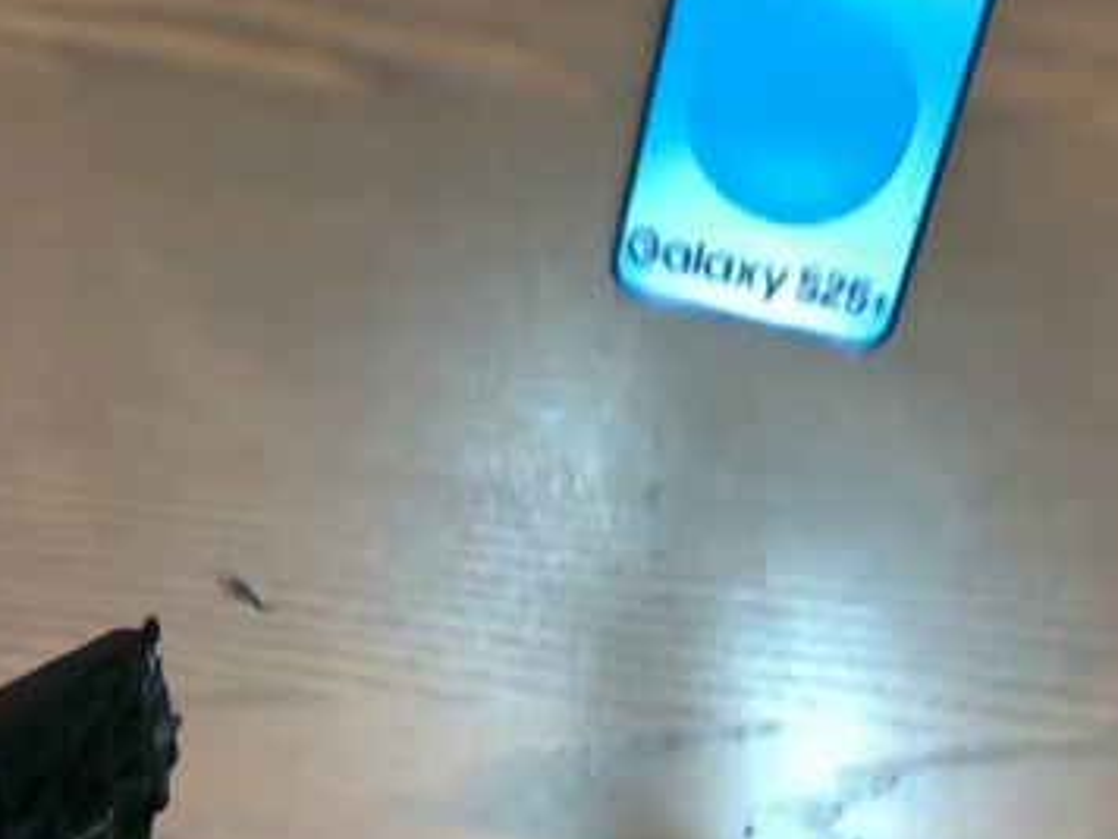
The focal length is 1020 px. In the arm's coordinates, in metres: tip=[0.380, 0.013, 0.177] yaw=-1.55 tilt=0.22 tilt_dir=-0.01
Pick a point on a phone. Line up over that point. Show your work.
Phone: at (830, 39)
Where the gripper would land: (668, 308)
Offset right in the picture ≈ 0.038 m
Offset up in the picture ≈ 0.067 m
Picture right, in the arm's axes = (cos(yaw), sin(yaw)) = (cos(-1.55), sin(-1.55)) = (0.021, -1.000)
Picture up, in the arm's axes = (-sin(yaw), cos(yaw)) = (1.000, 0.021)
Move = offset right * picture right + offset up * picture up = 0.038 * (0.021, -1.000) + 0.067 * (1.000, 0.021) = (0.068, -0.037) m
Goal = tip + move = (0.380, 0.013) + (0.068, -0.037) = (0.448, -0.024) m
Distance to move = sqrt(0.068^2 + (-0.037)^2) = 0.077 m
Already lined up (within 0.02 m)? 0.077 >= 0.02, so no
